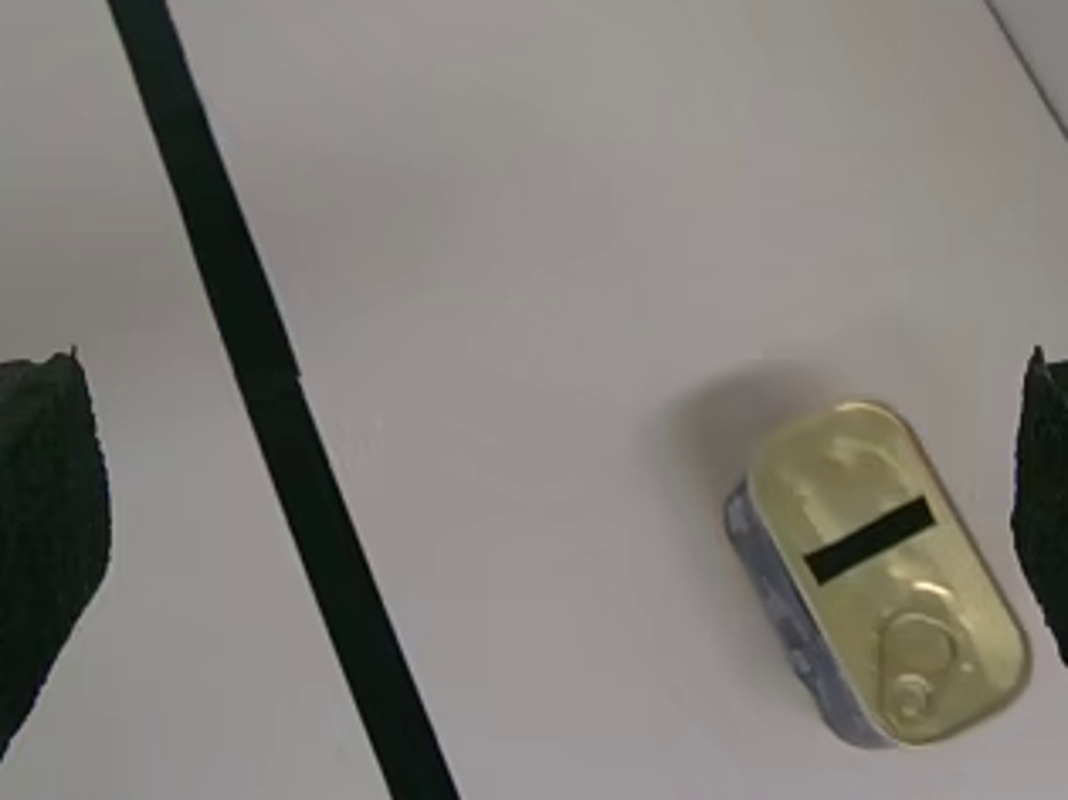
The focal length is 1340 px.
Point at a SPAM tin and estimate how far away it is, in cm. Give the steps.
Position in the image: (876, 564)
Endpoints: (783, 423), (956, 735)
Size in pixels = sqrt((956 - 783)^2 + (735 - 423)^2) = 357 px
Physical size ≈ 10.1 cm
Distance from the camera = focal length * physical size / size in pixels = 1340 * 10.1 / 357 = 37.9 cm
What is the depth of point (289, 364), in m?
0.43
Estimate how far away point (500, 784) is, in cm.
39.4
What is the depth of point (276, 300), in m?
0.44
